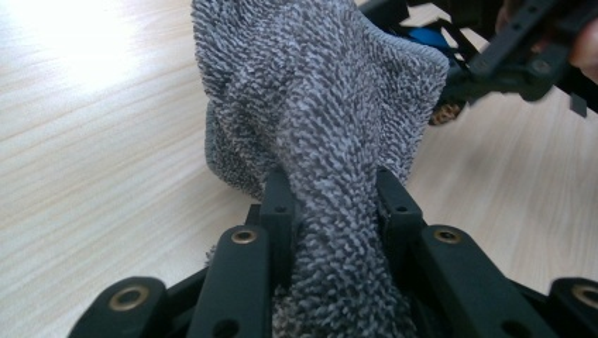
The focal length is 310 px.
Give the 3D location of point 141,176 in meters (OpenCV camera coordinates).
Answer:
(-0.086, 0.005, 0.168)

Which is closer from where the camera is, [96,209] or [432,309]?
[432,309]

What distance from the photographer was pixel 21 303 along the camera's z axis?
123mm

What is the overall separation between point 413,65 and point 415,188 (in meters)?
0.14

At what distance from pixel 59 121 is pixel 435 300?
0.20m

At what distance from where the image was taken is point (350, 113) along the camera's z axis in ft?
0.28

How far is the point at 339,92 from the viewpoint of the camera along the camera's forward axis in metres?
0.09

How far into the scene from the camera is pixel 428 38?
18.6 cm

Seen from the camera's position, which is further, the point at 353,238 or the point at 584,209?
the point at 584,209

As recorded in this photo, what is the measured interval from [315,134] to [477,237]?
0.629ft

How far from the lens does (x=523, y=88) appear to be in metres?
0.14

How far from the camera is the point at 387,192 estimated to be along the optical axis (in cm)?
8.3

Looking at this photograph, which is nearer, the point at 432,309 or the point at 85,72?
the point at 432,309

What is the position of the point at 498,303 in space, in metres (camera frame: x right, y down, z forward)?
(0.033, 0.022, 0.050)

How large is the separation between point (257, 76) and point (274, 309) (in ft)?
0.22

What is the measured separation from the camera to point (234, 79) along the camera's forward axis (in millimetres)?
99

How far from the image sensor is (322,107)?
8.4 centimetres
